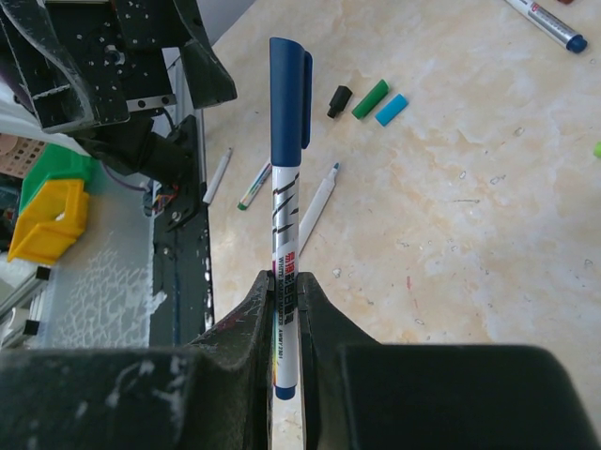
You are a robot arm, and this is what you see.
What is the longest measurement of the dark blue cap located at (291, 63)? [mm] 40 mm
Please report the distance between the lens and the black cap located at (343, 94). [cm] 37.9 cm
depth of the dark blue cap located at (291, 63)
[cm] 11.8 cm
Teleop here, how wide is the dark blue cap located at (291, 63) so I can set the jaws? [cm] 1.4 cm
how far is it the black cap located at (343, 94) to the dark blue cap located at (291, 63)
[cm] 27.9 cm
